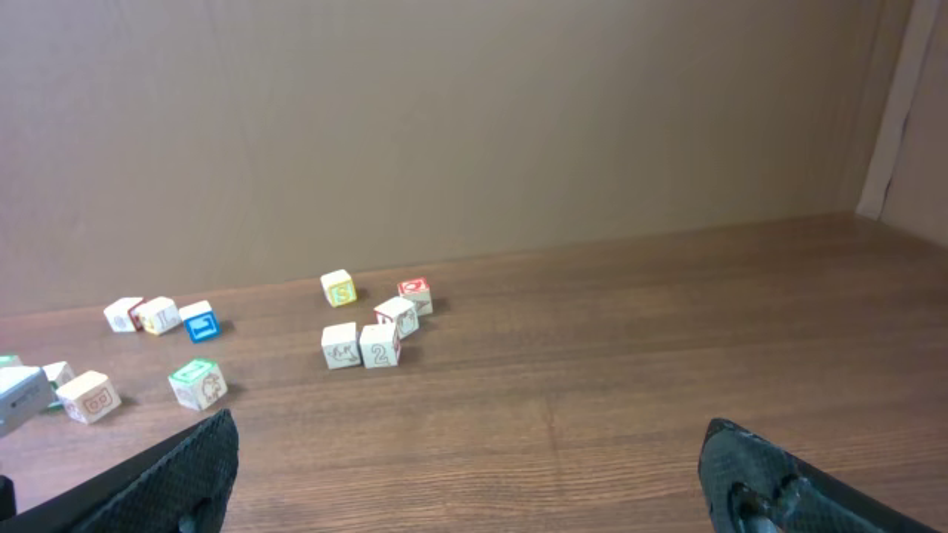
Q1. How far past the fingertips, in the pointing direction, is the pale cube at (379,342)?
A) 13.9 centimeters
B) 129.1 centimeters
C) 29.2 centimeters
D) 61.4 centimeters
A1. C

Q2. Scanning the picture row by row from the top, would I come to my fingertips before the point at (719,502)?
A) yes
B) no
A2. A

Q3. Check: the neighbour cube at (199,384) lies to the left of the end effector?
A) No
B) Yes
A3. B

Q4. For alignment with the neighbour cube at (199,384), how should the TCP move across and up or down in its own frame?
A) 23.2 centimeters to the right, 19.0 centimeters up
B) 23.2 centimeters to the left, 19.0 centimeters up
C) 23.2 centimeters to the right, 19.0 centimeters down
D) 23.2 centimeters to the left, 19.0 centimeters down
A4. D

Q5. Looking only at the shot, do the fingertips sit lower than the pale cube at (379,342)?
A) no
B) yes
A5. B

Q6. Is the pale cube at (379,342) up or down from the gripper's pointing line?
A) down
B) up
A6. A

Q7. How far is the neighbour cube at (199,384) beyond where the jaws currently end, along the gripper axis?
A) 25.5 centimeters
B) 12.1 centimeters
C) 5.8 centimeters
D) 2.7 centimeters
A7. A

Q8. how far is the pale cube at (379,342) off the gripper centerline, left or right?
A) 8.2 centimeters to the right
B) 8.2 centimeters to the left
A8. B

